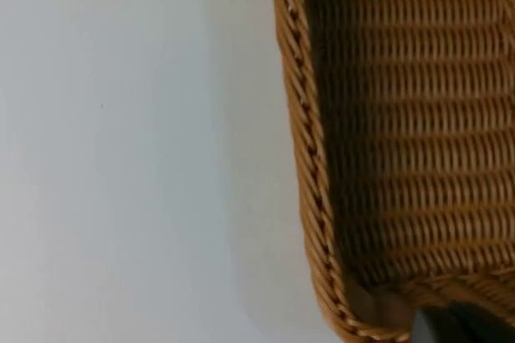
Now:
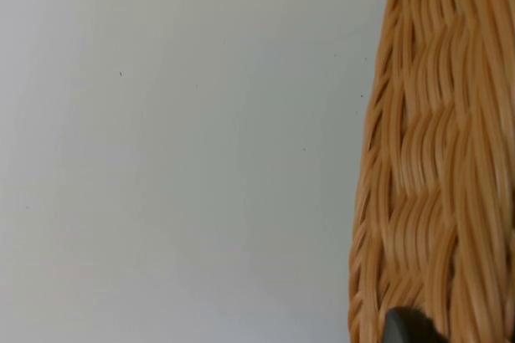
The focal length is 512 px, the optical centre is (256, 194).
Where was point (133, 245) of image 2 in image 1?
[156, 225]
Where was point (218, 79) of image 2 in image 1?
[178, 77]
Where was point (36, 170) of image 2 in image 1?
[67, 193]
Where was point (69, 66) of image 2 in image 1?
[64, 111]
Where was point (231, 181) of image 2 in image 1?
[216, 150]
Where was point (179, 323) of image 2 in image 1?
[212, 273]
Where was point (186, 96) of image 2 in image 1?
[157, 99]
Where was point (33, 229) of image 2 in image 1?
[79, 236]
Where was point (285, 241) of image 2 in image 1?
[279, 182]
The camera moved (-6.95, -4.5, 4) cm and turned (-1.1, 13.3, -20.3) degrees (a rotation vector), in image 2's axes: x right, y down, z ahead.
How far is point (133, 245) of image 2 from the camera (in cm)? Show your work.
Match in image 1: (156, 225)
Lens distortion: small
Without the rotation = (156, 225) rotated by (1.1, -13.3, 20.3) degrees = (24, 156)
Disparity in x = 24 - 133 = -109 px
Pixels from centre = 24 - 256 = -232 px
Depth = (focal length × move right - pixels from centre × move ahead) / disparity = (512 × (-6.95) - (-232) × 4) / (-109) = (-3558.4 - (-928)) / (-109) = -2630.4 / (-109) = 24.1 cm
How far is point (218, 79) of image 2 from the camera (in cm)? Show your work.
Match in image 1: (178, 77)
Lens distortion: small
Without the rotation = (178, 77) rotated by (1.1, -13.3, 20.3) degrees = (103, 17)
Disparity in x = 103 - 218 = -115 px
Pixels from centre = 103 - 256 = -153 px
Depth = (focal length × move right - pixels from centre × move ahead) / disparity = (512 × (-6.95) - (-153) × 4) / (-115) = (-3558.4 - (-612)) / (-115) = -2946.4 / (-115) = 25.6 cm
